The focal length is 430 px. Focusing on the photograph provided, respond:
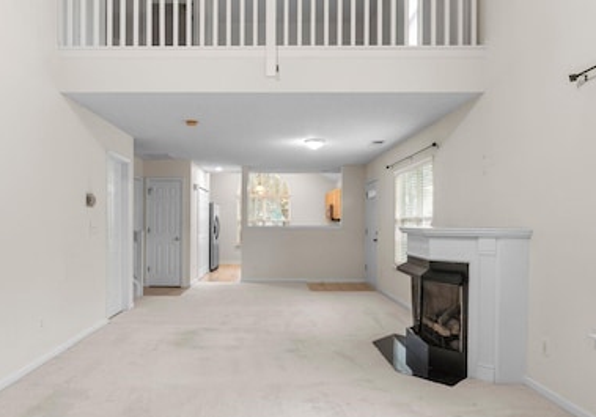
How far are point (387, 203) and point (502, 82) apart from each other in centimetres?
358

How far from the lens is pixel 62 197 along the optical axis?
3.60 metres

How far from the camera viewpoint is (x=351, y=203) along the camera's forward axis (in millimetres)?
8637

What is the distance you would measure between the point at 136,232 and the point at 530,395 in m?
6.43

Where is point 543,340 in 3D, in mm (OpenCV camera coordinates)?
(1600, 880, 2915)

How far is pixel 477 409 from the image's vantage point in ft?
8.53

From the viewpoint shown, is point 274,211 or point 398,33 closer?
point 398,33

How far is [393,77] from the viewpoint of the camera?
12.5 ft

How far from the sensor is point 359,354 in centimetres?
367

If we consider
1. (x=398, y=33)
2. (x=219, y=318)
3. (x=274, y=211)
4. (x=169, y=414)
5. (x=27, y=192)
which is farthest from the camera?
(x=274, y=211)

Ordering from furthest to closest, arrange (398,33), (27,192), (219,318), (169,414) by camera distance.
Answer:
(398,33) → (219,318) → (27,192) → (169,414)

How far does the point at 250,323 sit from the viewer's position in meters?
4.83

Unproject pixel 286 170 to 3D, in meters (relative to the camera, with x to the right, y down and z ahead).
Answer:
(-0.25, -0.72, 8.70)

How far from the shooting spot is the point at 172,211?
7839mm

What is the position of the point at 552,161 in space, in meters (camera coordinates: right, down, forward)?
(1.59, -0.28, 2.88)

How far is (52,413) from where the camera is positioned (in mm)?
2358

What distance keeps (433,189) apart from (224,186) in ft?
26.7

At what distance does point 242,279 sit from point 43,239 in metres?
5.44

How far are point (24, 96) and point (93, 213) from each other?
58.0 inches

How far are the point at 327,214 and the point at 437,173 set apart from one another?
674 cm

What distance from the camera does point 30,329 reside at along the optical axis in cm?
309

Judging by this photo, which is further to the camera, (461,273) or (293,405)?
(461,273)

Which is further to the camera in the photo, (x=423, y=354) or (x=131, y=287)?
(x=131, y=287)
